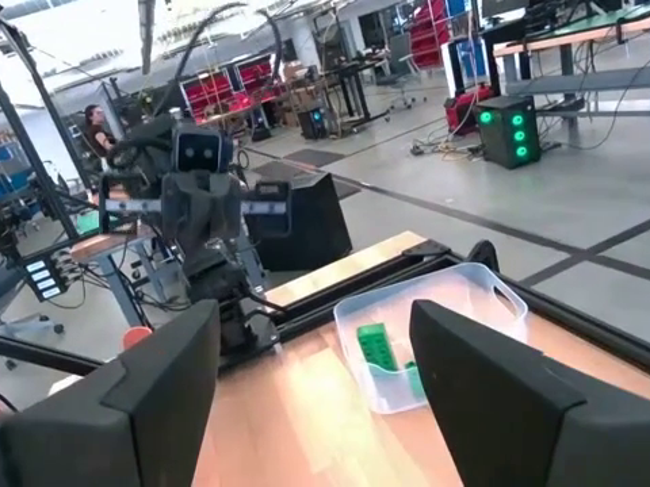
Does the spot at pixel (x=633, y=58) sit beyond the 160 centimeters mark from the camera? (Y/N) Y
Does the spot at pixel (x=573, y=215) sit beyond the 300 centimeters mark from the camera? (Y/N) N
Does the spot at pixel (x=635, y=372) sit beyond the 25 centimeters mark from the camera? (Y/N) Y
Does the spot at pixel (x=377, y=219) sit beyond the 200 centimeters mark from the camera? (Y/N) Y
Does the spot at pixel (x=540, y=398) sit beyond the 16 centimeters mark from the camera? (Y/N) N
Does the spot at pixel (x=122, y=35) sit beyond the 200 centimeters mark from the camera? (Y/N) Y
